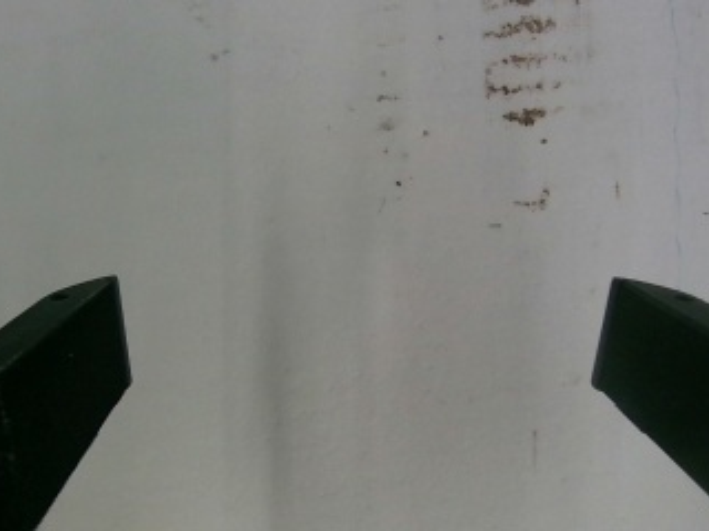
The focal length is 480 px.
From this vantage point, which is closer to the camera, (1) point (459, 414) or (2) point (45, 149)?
(2) point (45, 149)

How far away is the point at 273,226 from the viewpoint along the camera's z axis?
180 mm

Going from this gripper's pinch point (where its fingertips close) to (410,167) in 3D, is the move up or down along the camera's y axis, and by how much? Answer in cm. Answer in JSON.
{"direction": "up", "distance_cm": 4.4}

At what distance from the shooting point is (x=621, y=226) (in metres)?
0.200

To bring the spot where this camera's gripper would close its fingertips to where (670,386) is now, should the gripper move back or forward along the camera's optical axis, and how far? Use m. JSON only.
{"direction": "back", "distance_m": 0.031}

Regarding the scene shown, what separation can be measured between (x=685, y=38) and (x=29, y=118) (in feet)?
0.830

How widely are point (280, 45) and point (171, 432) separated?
0.500 feet

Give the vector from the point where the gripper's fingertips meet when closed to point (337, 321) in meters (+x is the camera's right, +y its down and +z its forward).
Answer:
(-0.006, 0.015, 0.073)

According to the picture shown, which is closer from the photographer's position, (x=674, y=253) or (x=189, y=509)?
(x=189, y=509)

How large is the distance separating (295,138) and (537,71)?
97 millimetres

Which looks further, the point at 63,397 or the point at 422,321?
the point at 422,321

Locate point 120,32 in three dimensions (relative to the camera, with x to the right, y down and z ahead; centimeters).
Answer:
(-8.6, -8.6, 16.9)

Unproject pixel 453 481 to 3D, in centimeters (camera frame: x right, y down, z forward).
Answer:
(3.9, 8.6, 19.5)

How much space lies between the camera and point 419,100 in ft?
0.610

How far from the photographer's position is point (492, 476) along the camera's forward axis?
0.647 ft

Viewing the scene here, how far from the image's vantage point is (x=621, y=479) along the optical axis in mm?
205

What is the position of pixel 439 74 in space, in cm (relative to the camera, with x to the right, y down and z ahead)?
(3.2, -7.3, 18.6)

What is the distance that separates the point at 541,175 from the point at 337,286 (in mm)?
91

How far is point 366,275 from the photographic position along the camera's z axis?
0.186 metres

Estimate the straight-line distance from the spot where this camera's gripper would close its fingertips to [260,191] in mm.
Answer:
82

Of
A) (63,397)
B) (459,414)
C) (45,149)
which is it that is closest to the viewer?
(63,397)

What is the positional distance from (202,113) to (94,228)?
5.9cm

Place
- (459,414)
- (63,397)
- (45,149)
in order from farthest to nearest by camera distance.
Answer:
(459,414) > (45,149) > (63,397)

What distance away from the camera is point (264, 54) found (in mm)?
177

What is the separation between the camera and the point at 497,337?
0.195 metres

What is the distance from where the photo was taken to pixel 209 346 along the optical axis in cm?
17.9

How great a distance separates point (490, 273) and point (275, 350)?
0.291ft
